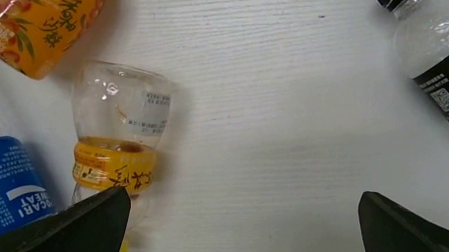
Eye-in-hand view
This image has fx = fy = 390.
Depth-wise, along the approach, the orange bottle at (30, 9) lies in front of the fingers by 0.144 metres.
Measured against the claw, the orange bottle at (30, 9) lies left.
